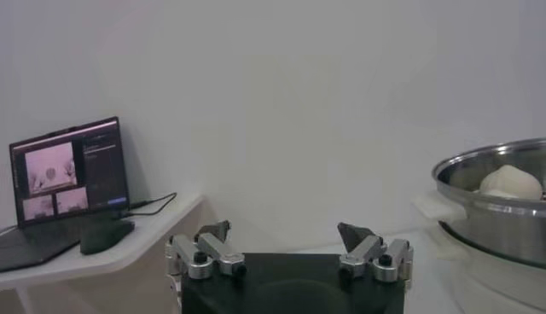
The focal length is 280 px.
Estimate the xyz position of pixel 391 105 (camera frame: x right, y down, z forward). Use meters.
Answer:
(0.283, -0.135, 0.672)

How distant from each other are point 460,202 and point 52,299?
3.812ft

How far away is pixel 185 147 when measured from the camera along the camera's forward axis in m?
0.764

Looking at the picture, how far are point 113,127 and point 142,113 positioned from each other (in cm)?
8.4

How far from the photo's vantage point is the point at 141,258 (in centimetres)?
83.4

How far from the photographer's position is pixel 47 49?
78.5 centimetres

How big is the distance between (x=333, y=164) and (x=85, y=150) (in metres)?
0.673

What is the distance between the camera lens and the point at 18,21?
78.5cm

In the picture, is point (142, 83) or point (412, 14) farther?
point (142, 83)

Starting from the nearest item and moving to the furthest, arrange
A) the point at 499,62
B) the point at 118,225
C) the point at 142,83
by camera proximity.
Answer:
the point at 118,225 < the point at 499,62 < the point at 142,83

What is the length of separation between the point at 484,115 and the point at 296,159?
447mm

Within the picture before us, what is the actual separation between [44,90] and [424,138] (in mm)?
1041

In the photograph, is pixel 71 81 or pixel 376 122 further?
pixel 71 81

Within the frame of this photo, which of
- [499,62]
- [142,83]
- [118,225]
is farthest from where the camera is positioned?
[142,83]

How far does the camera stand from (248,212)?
76.1cm

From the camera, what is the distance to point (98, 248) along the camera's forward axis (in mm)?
484

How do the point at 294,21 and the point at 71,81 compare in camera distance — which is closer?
the point at 294,21

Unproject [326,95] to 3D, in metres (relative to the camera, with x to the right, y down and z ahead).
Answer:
(0.131, -0.161, 0.691)

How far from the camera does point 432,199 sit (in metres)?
0.394

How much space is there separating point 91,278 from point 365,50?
3.363 ft

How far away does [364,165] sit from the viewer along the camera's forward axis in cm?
69.9

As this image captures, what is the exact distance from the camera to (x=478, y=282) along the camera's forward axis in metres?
0.358

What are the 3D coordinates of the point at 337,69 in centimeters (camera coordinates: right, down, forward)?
(15.6, -22.2, 68.0)
